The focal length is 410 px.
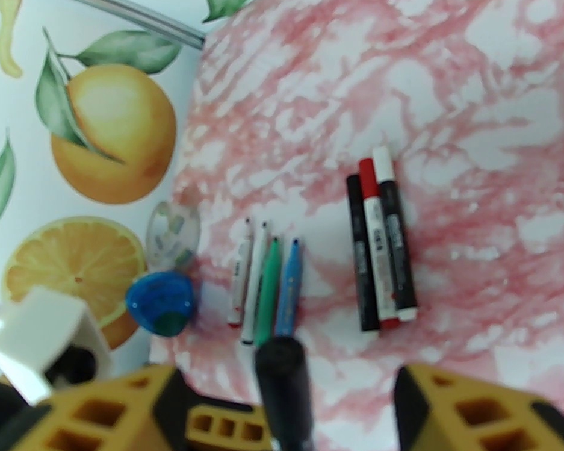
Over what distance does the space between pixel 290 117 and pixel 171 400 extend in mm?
411

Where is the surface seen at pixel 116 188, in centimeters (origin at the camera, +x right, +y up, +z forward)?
(-31.5, 6.6, 71.6)

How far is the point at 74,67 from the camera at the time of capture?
2.134 feet

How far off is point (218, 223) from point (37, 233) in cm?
36.5

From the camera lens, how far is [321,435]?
335mm

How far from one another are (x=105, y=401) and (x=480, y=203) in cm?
26.4

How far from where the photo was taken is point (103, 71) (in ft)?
2.255

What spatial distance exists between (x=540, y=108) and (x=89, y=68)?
0.744 metres

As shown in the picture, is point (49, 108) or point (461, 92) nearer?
point (461, 92)

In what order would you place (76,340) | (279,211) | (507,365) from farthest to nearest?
1. (279,211)
2. (507,365)
3. (76,340)

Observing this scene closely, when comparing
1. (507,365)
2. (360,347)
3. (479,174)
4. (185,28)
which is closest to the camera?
(507,365)

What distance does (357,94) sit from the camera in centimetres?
37.8

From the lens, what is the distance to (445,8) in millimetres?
302

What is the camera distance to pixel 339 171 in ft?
1.246

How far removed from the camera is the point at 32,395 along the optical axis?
0.399ft

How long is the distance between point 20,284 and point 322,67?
622 millimetres

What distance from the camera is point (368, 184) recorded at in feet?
1.085

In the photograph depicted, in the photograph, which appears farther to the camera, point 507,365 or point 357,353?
point 357,353

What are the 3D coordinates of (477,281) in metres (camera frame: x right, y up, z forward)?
(0.135, -0.041, 0.253)

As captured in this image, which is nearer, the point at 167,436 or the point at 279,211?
the point at 167,436

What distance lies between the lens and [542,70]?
0.744ft

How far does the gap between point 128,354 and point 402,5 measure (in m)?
0.745

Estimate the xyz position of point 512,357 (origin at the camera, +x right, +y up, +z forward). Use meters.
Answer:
(0.150, -0.091, 0.220)
